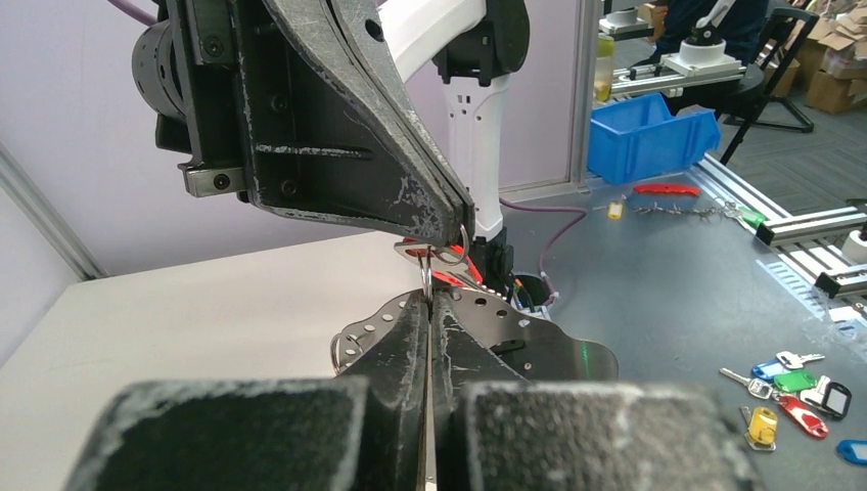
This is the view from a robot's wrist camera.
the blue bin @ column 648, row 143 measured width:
238 mm
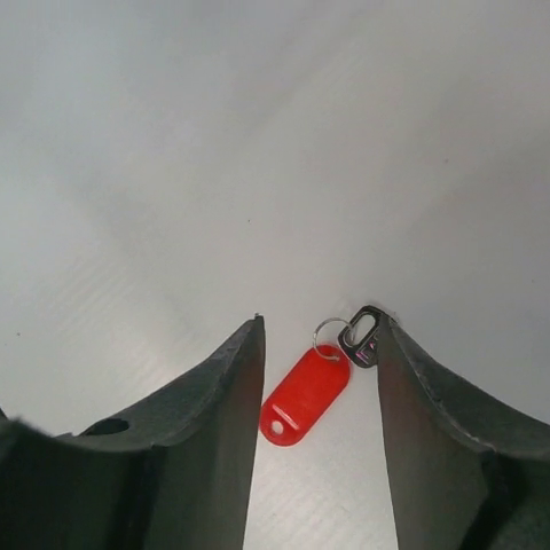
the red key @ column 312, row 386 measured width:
22 mm
